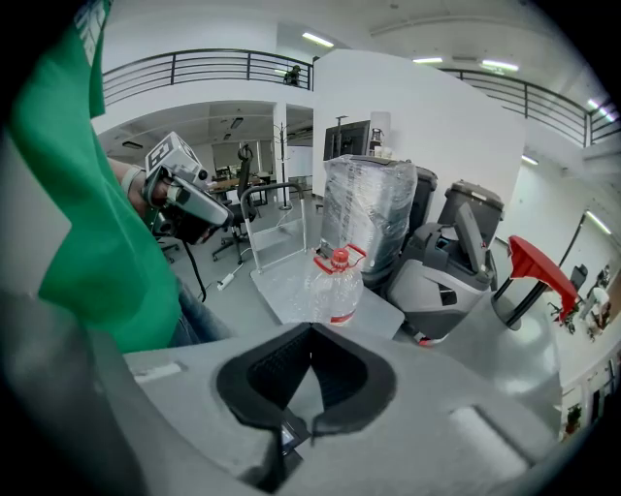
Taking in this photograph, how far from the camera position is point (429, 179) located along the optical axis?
1129 mm

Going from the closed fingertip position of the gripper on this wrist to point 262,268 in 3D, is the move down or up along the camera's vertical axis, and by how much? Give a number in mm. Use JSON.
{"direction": "down", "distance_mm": 108}

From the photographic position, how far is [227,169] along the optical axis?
22.037 ft

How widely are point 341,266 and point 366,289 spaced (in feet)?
2.049

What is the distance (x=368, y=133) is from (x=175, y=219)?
100.43 inches

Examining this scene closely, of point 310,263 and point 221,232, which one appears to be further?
point 221,232

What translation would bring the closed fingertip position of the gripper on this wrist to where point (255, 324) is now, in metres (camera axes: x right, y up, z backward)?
(-0.395, -0.502, -0.880)

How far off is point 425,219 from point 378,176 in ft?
3.390

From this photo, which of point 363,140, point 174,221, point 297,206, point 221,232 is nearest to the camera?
point 174,221

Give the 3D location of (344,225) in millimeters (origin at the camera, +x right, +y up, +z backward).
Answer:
(272, 188, -1116)

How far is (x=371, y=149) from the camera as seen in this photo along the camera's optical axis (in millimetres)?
1033

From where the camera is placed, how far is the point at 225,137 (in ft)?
15.479

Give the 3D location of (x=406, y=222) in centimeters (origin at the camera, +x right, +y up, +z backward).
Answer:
(75.1, 21.2, -102.0)

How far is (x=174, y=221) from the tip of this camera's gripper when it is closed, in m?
0.237

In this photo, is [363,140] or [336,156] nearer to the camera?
[363,140]

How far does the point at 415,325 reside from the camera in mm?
793

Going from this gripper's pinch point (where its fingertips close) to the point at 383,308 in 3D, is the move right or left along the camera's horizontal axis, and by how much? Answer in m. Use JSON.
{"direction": "right", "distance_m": 0.506}

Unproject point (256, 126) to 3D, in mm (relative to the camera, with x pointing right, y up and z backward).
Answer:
(-1930, 4469, -4238)

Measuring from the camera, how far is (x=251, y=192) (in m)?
0.891

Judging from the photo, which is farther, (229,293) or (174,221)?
(229,293)

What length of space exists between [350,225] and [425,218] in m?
1.026

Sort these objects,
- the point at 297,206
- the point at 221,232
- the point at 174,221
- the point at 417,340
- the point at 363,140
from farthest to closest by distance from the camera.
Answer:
the point at 297,206, the point at 221,232, the point at 363,140, the point at 417,340, the point at 174,221

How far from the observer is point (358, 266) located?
114.2cm

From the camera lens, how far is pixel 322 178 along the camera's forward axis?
343.7 cm

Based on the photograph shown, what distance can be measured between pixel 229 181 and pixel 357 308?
299.2 centimetres

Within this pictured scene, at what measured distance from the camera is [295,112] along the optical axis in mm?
3325

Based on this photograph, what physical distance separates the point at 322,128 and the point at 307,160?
1129 millimetres
